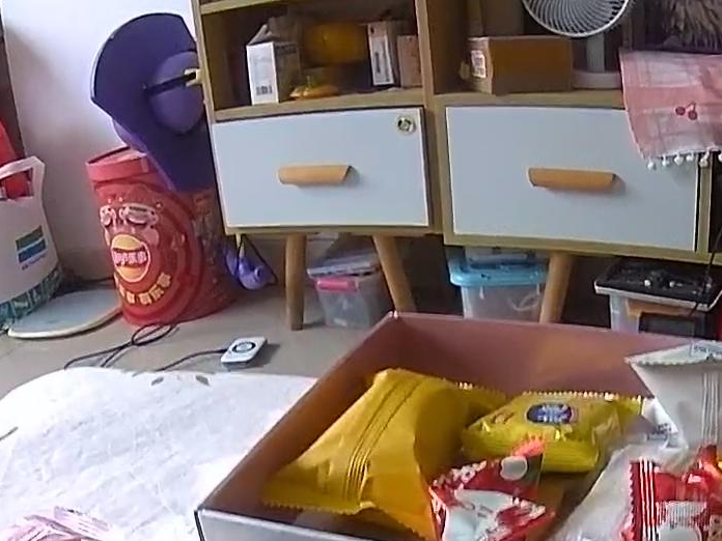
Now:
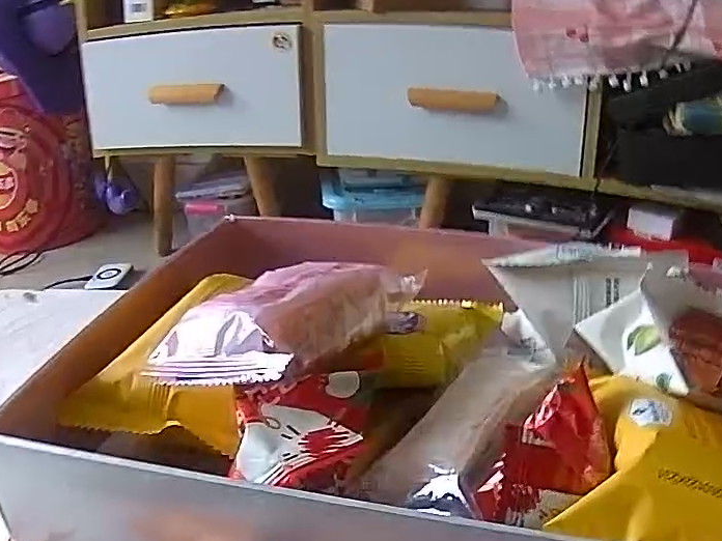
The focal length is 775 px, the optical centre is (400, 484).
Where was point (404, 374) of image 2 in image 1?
[563, 460]
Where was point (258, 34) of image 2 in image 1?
[383, 117]
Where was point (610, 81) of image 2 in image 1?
[720, 156]
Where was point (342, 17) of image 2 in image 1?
[463, 99]
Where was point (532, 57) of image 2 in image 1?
[645, 136]
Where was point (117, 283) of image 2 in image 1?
[253, 357]
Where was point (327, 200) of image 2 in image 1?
[454, 277]
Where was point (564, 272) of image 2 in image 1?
[696, 369]
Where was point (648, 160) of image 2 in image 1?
out of view
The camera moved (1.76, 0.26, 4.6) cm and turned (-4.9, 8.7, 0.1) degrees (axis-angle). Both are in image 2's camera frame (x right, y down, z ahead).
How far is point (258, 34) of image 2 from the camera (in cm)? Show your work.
In image 1: (383, 117)
Lens distortion: too large to triangulate
Estimated depth ≈ 93.9 cm
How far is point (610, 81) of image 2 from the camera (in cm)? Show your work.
In image 1: (720, 156)
Lens distortion: too large to triangulate
Estimated depth ≈ 88.3 cm
